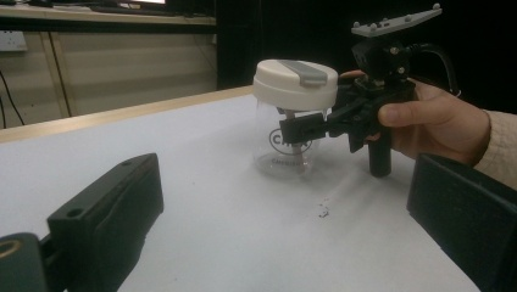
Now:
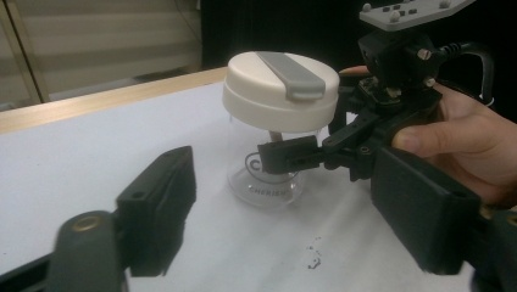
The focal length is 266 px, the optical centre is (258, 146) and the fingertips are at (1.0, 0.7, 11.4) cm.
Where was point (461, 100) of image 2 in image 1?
[432, 90]
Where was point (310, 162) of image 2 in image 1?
[318, 131]
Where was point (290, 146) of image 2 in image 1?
[304, 120]
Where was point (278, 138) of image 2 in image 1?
[294, 116]
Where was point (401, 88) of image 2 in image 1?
[384, 79]
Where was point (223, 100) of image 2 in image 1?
[253, 91]
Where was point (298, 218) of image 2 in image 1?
[310, 186]
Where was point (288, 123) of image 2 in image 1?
[301, 102]
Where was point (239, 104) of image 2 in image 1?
[266, 91]
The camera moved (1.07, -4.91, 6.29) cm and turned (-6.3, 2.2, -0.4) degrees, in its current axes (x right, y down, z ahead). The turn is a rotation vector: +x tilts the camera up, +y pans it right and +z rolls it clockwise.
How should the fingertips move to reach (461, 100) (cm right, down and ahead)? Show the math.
Same point in image 1: (432, 90)
Lens distortion: small
With the camera's turn undone = (432, 90) rotated by (6.3, -2.2, 0.4) degrees = (423, 62)
Disparity in x = 423 − 461 = -38 px
Pixels from centre = 423 − 258 = 165 px
Depth = (focal length × move right − pixels from centre × move ahead) ÷ disparity = (266 × 1.07 − 165 × 6.29) ÷ (-38) = (284.62 − 1037.85) ÷ (-38) = -753.23 ÷ (-38) = 19.8 cm
Right of the camera ≈ 15.3 cm
Down from the camera ≈ -3.5 cm
Offset = (right, down, depth) − fingertips = (15.3, -3.5, 19.8) − (1.0, 0.7, 11.4) = (14.3, -4.2, 8.4) cm
Between the fingers? no
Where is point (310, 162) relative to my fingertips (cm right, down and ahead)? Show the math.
Same point in image 1: (318, 131)
Lens distortion: small
With the camera's turn undone = (318, 131) rotated by (6.3, -2.2, 0.4) degrees = (308, 102)
Disparity in y = 102 − 162 = -60 px
Pixels from centre = 102 − 146 = -44 px
Depth = (focal length × move down − pixels from centre × move ahead) ÷ disparity = (266 × (-4.91) − (-44) × 6.29) ÷ (-60) = (-1306.06 − (-276.76)) ÷ (-60) = -1029.3 ÷ (-60) = 17.2 cm
Right of the camera = (x − centre x) × depth ÷ focal length = (310 − 258) × 17.2 ÷ 266 = 3.4 cm
Down from the camera = (y − centre y) × depth ÷ focal length = (162 − 146) × 17.2 ÷ 266 = 1.0 cm
Offset = (right, down, depth) − fingertips = (3.4, 1.0, 17.2) − (1.0, 0.7, 11.4) = (2.4, 0.3, 5.8) cm
Between the fingers? no
